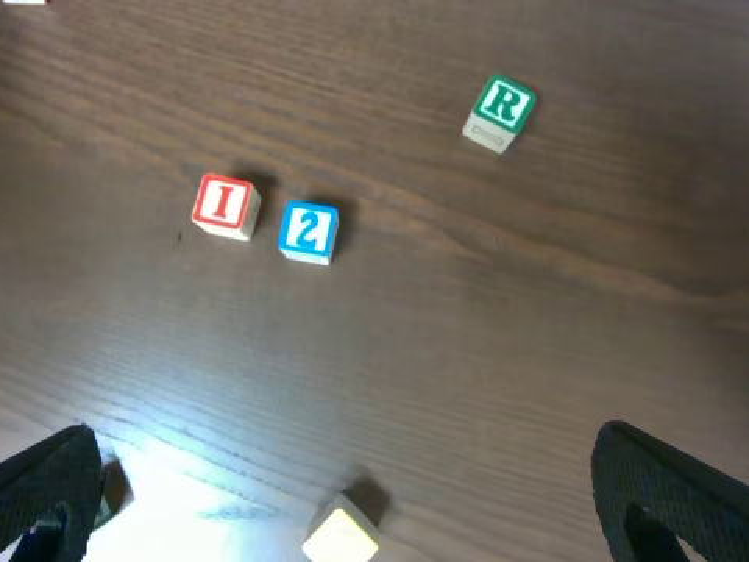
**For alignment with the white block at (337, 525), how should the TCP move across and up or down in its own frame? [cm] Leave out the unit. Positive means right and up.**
[-0.1, -15.9]

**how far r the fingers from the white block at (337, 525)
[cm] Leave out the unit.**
19.8

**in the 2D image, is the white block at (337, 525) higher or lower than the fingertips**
lower

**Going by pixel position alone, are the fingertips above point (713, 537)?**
yes

